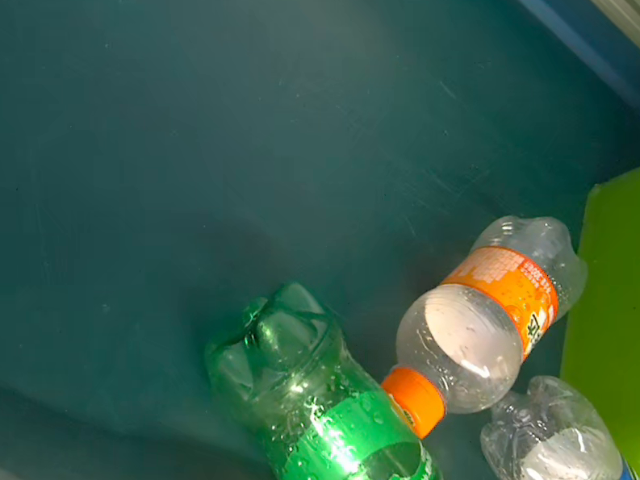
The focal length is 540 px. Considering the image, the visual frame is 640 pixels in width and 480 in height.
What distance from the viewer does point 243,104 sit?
0.29 metres

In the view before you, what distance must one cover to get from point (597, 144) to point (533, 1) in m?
0.13

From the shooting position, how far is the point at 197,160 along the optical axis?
27.2cm

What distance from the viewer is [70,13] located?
25.0 cm

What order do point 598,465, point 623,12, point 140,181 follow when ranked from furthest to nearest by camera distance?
point 623,12 → point 598,465 → point 140,181

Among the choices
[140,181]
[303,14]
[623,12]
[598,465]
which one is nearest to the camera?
[140,181]

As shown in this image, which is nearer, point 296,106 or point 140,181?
point 140,181

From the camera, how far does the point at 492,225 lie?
0.35 meters

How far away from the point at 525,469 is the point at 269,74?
244 millimetres

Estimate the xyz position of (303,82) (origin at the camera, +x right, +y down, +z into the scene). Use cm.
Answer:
(-1.2, -8.8, 32.2)

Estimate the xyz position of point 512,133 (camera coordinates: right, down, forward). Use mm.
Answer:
(143, -76, 425)

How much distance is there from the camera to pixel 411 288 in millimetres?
335

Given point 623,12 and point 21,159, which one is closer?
point 21,159

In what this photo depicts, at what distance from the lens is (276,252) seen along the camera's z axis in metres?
0.29

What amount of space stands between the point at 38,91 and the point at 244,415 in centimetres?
16.5

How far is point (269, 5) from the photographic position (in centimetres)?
32.0

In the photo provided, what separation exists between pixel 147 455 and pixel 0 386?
66 mm

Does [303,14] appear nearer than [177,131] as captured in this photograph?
No

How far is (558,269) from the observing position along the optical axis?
319 mm

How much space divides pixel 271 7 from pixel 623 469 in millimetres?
309

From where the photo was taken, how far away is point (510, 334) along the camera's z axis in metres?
0.28

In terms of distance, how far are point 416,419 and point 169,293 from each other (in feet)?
0.43

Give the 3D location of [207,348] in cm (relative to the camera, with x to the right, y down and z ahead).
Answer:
(-5.4, 4.8, 25.2)
